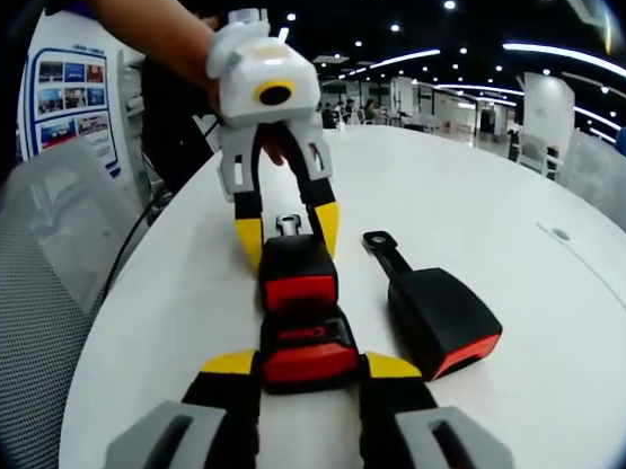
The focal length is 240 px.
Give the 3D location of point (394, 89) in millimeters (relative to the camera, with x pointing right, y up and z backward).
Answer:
(2090, 3744, -5085)

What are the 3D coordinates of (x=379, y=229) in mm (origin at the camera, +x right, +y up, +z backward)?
(72, 6, -252)

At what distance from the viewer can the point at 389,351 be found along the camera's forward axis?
125mm

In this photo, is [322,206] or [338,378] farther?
[322,206]

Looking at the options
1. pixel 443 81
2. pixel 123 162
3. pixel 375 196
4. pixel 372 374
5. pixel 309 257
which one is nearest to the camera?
pixel 372 374

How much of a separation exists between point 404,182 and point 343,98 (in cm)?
632.3

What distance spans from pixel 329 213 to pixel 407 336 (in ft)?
0.372

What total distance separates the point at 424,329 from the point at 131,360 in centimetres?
18.8

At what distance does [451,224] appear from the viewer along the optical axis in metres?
0.257

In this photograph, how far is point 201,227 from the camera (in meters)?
0.282

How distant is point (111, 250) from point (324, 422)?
0.298 m

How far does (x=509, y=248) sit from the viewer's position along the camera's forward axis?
20.7 centimetres

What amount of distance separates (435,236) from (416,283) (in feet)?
0.400

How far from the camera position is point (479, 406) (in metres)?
0.081

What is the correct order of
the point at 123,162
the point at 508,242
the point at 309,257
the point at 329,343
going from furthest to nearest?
the point at 123,162, the point at 508,242, the point at 309,257, the point at 329,343

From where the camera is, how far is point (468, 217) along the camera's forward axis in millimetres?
275

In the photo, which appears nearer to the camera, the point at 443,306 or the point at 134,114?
the point at 443,306

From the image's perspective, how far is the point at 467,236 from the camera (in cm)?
23.3

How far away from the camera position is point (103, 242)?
0.691 feet

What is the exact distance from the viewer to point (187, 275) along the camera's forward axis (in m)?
0.197

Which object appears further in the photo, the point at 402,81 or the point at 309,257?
the point at 402,81

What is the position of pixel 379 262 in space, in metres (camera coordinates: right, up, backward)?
(0.058, -0.023, -0.202)

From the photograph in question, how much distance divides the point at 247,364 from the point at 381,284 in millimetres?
121
